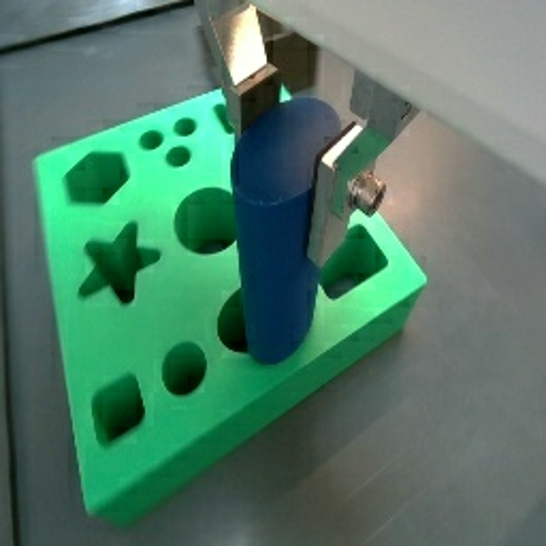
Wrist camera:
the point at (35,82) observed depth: 418 mm
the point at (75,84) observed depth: 417 mm
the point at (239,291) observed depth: 225 mm
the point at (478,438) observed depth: 231 mm
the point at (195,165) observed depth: 279 mm
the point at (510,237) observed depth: 315 mm
